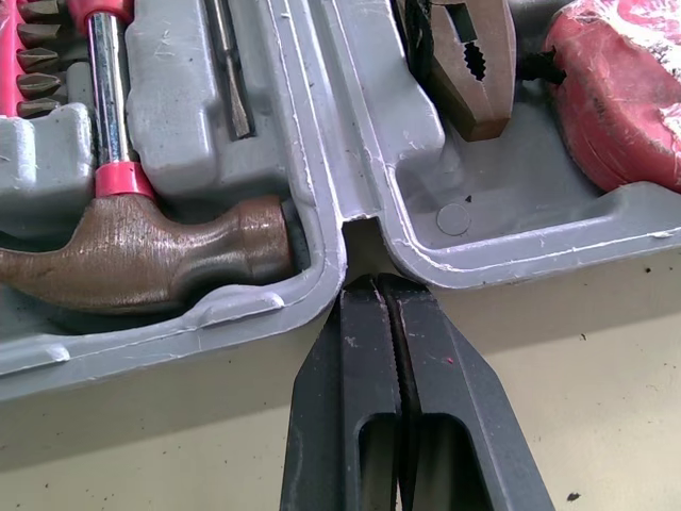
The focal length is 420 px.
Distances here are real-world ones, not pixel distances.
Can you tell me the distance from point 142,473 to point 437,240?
0.278 ft

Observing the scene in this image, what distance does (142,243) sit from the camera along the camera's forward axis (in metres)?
0.086

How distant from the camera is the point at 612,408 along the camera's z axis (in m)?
0.095

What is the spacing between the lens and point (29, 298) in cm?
9.2

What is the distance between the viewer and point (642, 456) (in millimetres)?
92

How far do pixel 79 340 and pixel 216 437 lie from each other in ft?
0.117

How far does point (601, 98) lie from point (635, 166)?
1.7cm

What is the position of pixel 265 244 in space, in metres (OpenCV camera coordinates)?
(-0.016, -0.003, 0.084)

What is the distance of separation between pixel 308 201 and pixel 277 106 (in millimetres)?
26

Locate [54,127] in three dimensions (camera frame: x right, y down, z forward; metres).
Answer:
(-0.067, -0.031, 0.095)

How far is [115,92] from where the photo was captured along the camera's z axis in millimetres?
98

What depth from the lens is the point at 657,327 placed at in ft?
0.321

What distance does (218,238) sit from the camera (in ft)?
0.283

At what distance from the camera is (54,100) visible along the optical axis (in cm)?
10.4

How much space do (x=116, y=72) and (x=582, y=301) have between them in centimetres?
12.6

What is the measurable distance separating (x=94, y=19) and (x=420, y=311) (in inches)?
4.25

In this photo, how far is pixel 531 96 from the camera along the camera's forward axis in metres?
0.102

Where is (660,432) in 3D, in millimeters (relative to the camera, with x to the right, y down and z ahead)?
(72, 39, 93)
